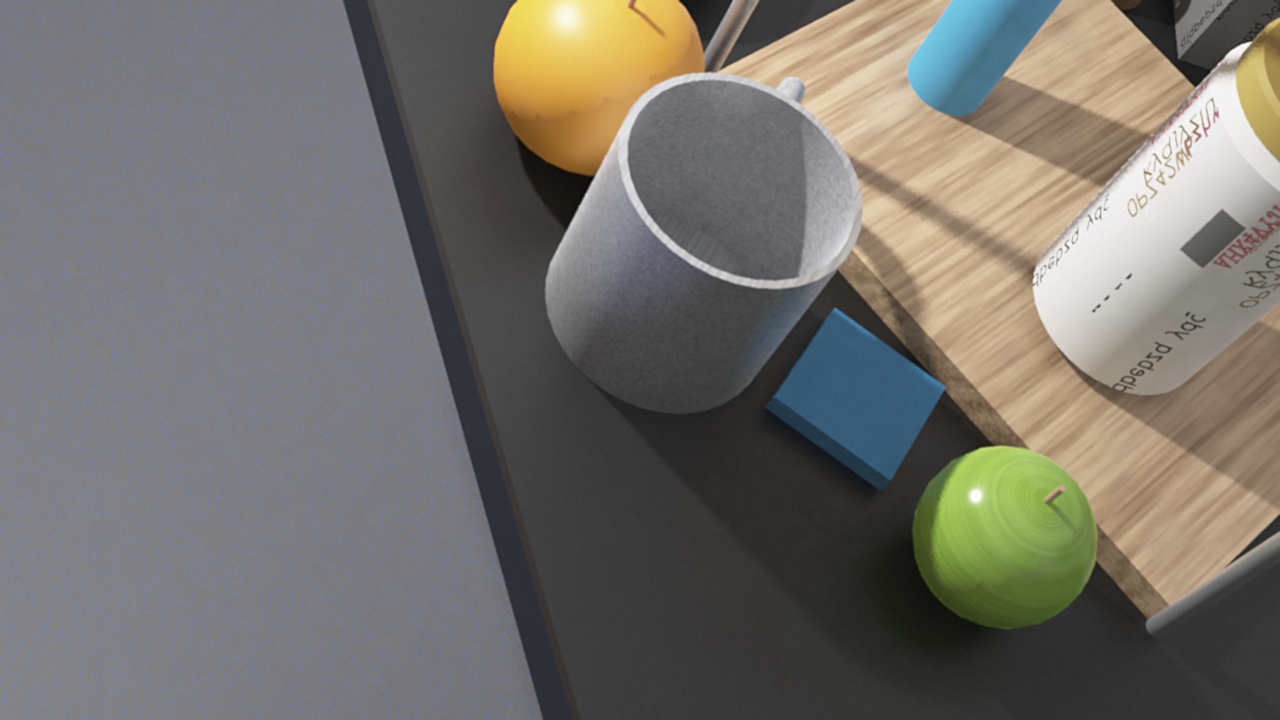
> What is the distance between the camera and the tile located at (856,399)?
652 mm
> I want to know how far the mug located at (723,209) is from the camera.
660 mm
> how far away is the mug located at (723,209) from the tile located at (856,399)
88 mm
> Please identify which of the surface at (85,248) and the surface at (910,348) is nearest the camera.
The surface at (910,348)
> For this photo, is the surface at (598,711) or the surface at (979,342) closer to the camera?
The surface at (598,711)
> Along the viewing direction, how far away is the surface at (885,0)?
761 mm
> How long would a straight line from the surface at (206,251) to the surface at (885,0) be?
909 mm
